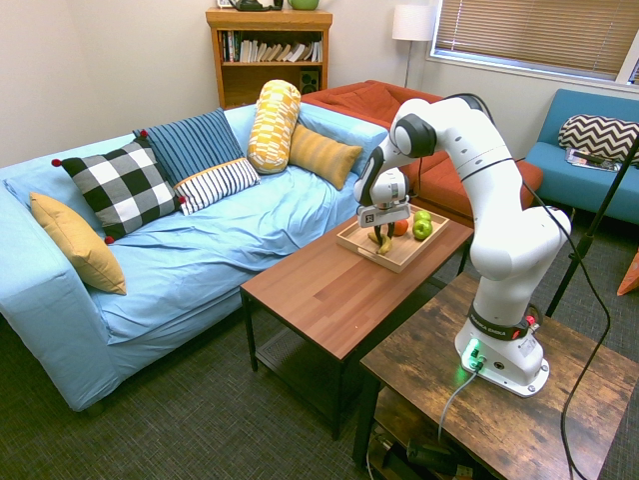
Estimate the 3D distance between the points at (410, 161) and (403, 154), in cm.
4.0
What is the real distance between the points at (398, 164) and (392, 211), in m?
0.345
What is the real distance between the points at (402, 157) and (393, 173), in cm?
18.8
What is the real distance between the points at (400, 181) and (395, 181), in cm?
1.7
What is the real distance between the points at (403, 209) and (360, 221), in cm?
16.7
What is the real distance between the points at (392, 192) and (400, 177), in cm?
5.6
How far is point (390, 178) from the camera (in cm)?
127.4
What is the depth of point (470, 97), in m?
0.914
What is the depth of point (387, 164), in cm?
112.8
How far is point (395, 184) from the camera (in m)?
1.269
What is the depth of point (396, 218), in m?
1.466
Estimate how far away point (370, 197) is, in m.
1.250
